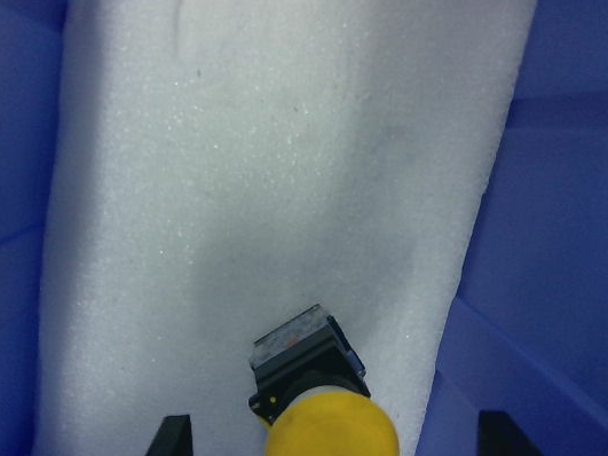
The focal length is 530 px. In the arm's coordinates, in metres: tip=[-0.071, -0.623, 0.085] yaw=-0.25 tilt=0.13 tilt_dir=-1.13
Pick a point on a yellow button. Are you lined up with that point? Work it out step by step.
Yellow button: pixel (331, 453)
Spot straight below the gripper: (331, 432)
Error right in the image ~ -0.001 m
Error up in the image ~ 0.002 m
Image right, in the arm's axes = (cos(yaw), sin(yaw)) = (cos(-0.25), sin(-0.25)) = (0.969, -0.247)
Image up, in the arm's axes = (-sin(yaw), cos(yaw)) = (0.247, 0.969)
Move = error right * image right + error up * image up = -0.001 * (0.969, -0.247) + 0.002 * (0.247, 0.969) = (0.000, 0.002) m
Goal = tip + move = (-0.071, -0.623) + (0.000, 0.002) = (-0.071, -0.621) m
Distance to move = sqrt(0.000**2 + 0.002**2) = 0.002 m
Lined up (within 0.02 m)? 0.002 < 0.02, so yes
